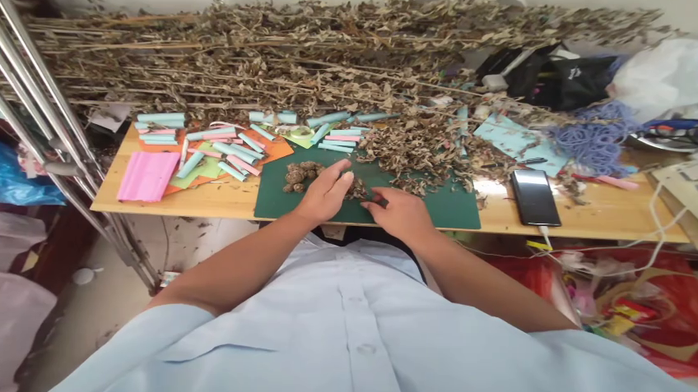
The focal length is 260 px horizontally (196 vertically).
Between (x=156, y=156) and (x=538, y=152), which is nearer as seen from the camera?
(x=156, y=156)

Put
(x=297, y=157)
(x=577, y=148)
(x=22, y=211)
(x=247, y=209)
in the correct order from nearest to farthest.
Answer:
(x=247, y=209) < (x=297, y=157) < (x=577, y=148) < (x=22, y=211)

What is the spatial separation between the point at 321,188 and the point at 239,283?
0.227 m

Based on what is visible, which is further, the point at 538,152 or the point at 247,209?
the point at 538,152

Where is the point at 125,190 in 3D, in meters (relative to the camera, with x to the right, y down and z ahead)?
(-0.444, -0.014, 0.457)

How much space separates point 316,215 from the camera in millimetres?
430

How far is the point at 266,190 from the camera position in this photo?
0.517 meters

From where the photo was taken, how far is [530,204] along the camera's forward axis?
59.2 centimetres

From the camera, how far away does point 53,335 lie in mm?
872

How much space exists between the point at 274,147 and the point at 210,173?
0.510 ft

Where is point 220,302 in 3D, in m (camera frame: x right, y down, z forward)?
(-0.170, 0.185, 0.321)

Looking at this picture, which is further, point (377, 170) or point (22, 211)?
point (22, 211)

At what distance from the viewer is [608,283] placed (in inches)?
36.78

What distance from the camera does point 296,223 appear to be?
41.6 centimetres

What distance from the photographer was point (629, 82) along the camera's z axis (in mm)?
639

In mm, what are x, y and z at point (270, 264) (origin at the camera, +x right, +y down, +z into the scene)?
(-120, 136, 379)

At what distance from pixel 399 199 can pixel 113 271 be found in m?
1.345

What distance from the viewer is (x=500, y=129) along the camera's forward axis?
0.608 meters

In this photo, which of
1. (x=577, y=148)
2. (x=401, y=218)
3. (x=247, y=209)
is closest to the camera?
(x=401, y=218)

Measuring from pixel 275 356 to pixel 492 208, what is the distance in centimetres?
54.7

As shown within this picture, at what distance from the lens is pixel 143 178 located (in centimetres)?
46.4

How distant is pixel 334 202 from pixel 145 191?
0.373m

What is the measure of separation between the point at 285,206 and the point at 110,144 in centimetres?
59.3
